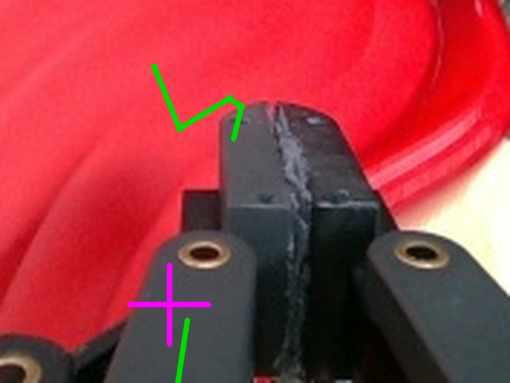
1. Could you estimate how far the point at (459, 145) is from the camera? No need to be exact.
Around 6 inches.
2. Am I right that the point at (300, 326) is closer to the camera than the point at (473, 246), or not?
Yes.
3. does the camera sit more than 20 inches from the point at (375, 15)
No.
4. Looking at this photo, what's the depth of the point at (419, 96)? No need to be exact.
Around 7 inches.
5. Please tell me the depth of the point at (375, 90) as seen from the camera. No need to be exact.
Around 7 inches.
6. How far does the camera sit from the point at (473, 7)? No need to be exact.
Around 7 inches.
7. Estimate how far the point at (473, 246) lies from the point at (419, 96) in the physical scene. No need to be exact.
Around 14 inches.
